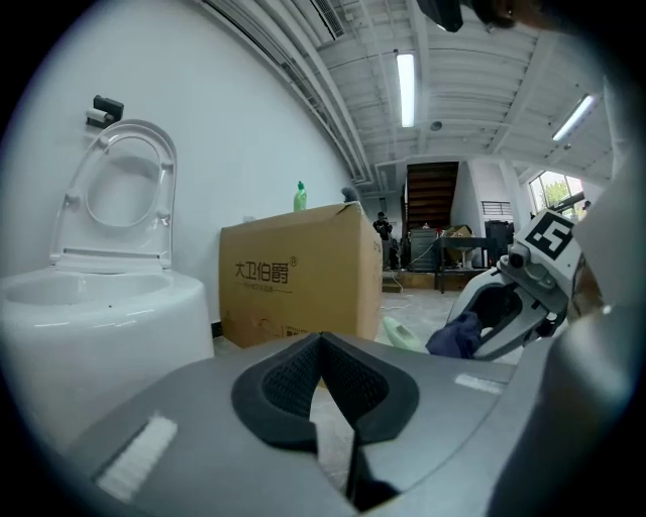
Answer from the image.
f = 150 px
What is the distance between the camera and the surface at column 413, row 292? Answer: 216.8 cm
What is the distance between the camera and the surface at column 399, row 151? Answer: 263.8 cm
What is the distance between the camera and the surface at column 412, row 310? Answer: 132.7 cm
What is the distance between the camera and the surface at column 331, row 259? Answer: 47.8 cm
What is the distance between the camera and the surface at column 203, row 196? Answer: 69.2 cm
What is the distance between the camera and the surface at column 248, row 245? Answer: 65.4 cm
